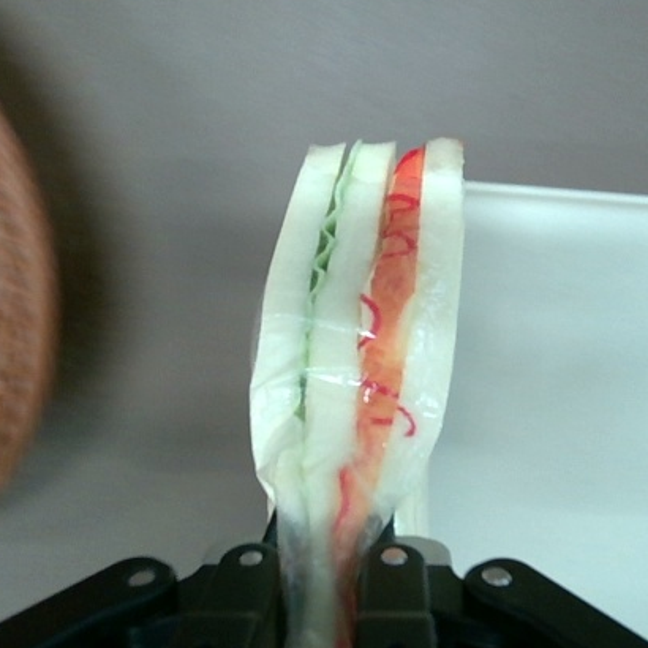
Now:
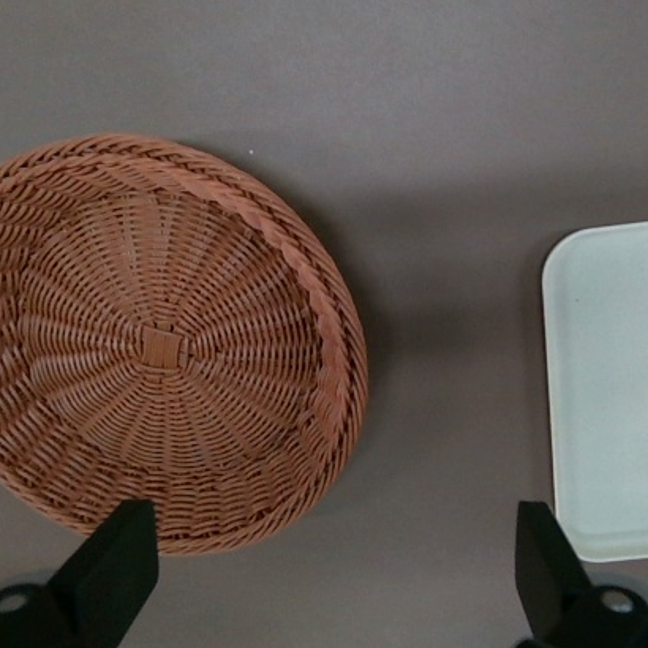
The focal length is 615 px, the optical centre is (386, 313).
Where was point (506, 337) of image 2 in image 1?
hidden
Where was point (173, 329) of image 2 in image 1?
out of view
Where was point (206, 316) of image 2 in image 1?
out of view
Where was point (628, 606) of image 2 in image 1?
on the gripper
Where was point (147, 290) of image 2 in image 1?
out of view
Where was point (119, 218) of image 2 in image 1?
out of view
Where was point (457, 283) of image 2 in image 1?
[245, 231]
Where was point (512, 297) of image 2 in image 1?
hidden
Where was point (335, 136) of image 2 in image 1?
out of view
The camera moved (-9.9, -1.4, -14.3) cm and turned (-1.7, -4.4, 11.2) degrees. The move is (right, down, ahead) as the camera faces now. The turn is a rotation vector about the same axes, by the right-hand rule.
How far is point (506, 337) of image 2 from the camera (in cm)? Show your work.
Same point in image 1: hidden, so can't triangulate
Depth by eye ≈ 43.6 cm
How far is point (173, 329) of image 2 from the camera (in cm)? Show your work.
Same point in image 1: out of view, so can't triangulate
Depth by eye ≈ 42.7 cm
